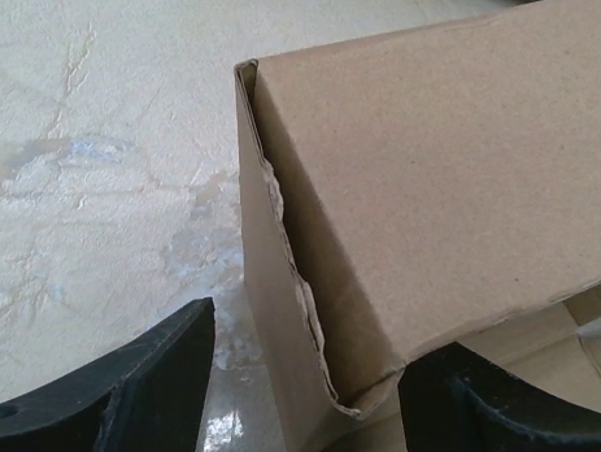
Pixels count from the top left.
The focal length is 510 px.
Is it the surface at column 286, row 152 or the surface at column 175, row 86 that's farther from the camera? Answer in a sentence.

Looking at the surface at column 286, row 152 and the surface at column 175, row 86, the one further back is the surface at column 175, row 86.

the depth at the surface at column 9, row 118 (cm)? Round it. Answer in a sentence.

The z-distance from the camera to the surface at column 9, row 118 is 20 centimetres.

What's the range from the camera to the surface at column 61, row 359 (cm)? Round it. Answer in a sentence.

In this image, the depth of the surface at column 61, row 359 is roughly 16 centimetres.

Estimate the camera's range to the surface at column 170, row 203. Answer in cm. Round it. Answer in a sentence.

The depth at the surface at column 170, row 203 is 19 centimetres.

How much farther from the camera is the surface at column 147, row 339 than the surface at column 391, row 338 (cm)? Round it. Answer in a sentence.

The camera's distance to the surface at column 147, row 339 is greater than its distance to the surface at column 391, row 338 by 5 centimetres.

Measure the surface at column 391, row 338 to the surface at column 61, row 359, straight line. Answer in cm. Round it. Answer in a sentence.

The 3D distance between the surface at column 391, row 338 and the surface at column 61, row 359 comes to 13 centimetres.

